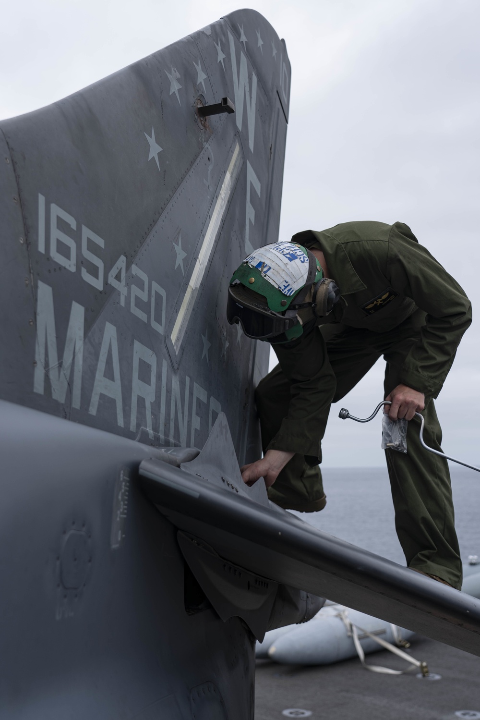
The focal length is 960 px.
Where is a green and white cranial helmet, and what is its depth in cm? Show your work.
Pixel: (278, 291)
Edges: (227, 316), (321, 271)
Span in pixels = sqrt((321 - 227)**2 + (316 - 271)**2) = 104 px
Real span ~ 28.2 cm
Depth = focal length * real span / span in pixels = 960 * 28.2 / 104 = 260.3 cm
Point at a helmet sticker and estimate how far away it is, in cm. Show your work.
Pixel: (281, 265)
Edges: (253, 251), (306, 278)
Span in pixels = sqrt((306 - 253)**2 + (278 - 251)**2) = 59 px
Real span ~ 15.8 cm
Depth = focal length * real span / span in pixels = 960 * 15.8 / 59 = 257.1 cm
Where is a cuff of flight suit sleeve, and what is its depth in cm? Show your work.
Pixel: (297, 447)
Edges: (272, 439), (321, 455)
Span in pixels = sqrt((321 - 272)**2 + (455 - 439)**2) = 52 px
Real span ~ 15.1 cm
Depth = focal length * real span / span in pixels = 960 * 15.1 / 52 = 278.8 cm
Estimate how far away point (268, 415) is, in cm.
306.0
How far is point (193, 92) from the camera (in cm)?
252.4
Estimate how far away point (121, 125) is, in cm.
218.0
